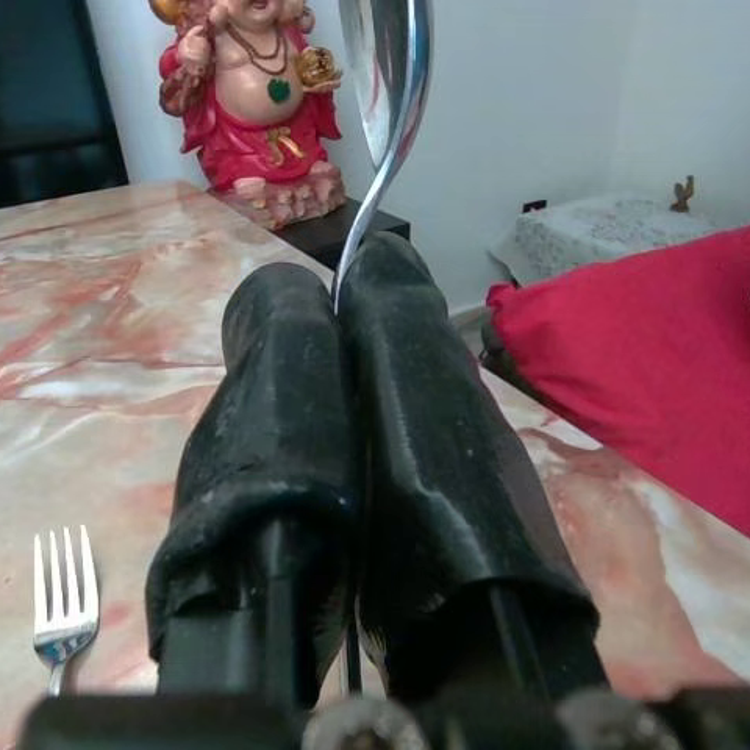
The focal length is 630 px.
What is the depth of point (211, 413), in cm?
7.3
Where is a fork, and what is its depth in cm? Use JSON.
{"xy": [67, 628], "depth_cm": 21.2}
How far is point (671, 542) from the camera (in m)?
0.236
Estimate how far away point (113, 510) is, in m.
0.270
